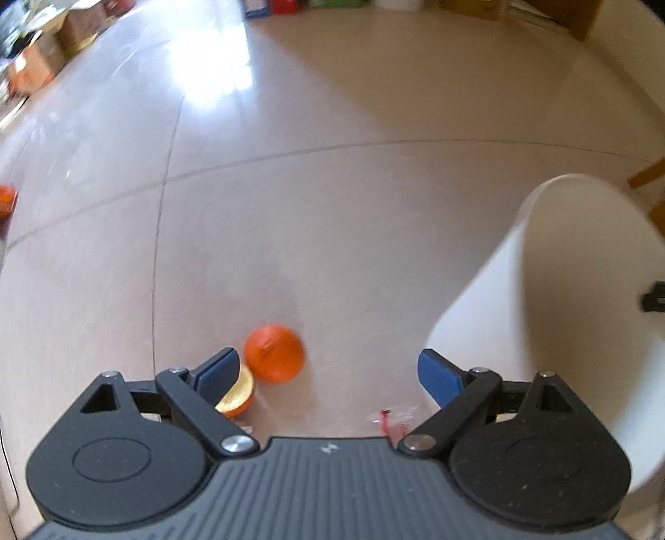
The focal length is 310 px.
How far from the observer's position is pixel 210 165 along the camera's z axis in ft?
1.65

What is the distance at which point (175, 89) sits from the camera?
0.62 meters

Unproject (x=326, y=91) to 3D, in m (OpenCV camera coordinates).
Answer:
(-0.012, -0.392, 0.556)

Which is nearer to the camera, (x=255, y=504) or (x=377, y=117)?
(x=255, y=504)

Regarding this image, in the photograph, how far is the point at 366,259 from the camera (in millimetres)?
427

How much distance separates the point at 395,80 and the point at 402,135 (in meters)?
0.19

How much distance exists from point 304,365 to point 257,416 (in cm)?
9.3

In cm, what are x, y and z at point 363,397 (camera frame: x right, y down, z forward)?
(3.9, 14.8, 36.7)

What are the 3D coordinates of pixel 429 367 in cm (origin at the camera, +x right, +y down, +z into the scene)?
(4.1, 3.6, 12.1)

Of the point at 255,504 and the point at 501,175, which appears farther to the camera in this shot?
the point at 501,175

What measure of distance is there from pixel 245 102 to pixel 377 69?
0.30 meters

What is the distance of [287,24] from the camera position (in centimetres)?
70.2

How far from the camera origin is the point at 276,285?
1.382 feet

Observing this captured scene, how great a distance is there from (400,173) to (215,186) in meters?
0.31

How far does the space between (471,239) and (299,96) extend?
0.44 metres

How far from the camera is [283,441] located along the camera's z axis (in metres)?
0.06

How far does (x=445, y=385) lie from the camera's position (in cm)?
10.7

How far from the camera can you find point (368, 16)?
70.6 centimetres

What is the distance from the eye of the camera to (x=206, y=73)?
24.81 inches

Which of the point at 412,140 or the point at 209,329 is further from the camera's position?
the point at 412,140

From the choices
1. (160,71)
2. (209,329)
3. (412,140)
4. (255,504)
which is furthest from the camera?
(160,71)

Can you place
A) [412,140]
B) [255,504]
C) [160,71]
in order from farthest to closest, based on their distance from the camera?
[160,71]
[412,140]
[255,504]

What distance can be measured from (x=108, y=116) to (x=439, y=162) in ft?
2.88
